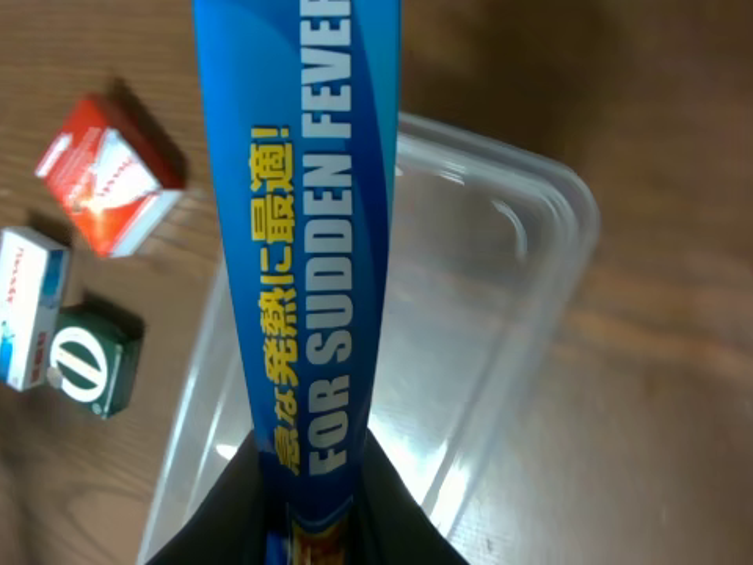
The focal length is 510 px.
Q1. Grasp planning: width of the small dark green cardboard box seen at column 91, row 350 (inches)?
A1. 2.6 in

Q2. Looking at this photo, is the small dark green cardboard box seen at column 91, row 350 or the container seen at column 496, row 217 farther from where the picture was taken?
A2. The small dark green cardboard box

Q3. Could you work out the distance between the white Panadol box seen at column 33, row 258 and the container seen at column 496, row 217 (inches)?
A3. 12.6 in

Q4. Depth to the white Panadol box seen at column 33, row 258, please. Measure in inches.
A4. 14.7 in

